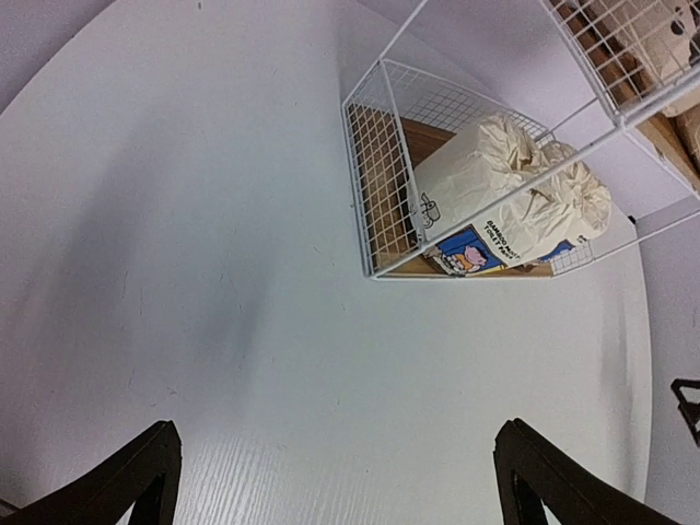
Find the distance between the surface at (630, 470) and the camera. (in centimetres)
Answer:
The surface at (630, 470) sits about 45.4 cm away.
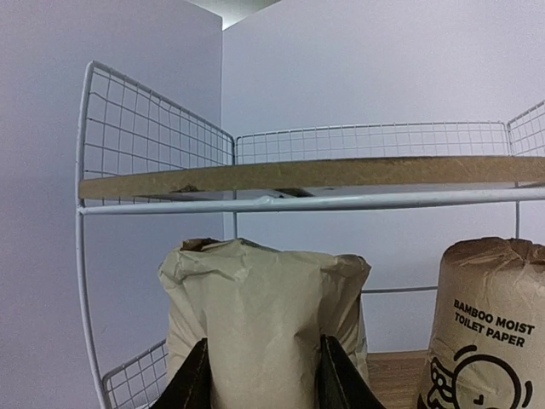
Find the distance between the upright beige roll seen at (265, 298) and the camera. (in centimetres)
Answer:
The upright beige roll seen at (265, 298) sits about 7.9 cm away.
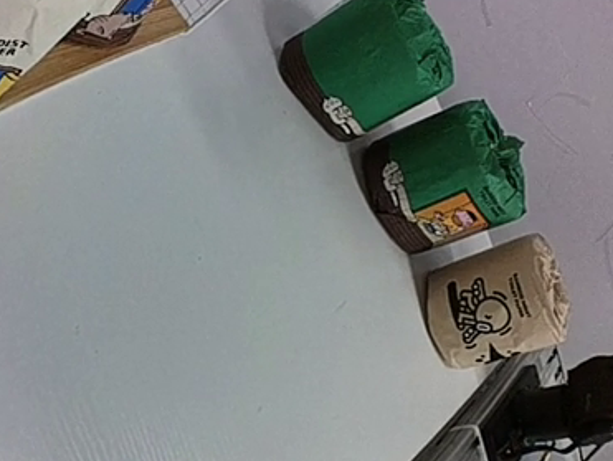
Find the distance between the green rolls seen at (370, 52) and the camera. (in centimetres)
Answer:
The green rolls seen at (370, 52) sits about 43.4 cm away.
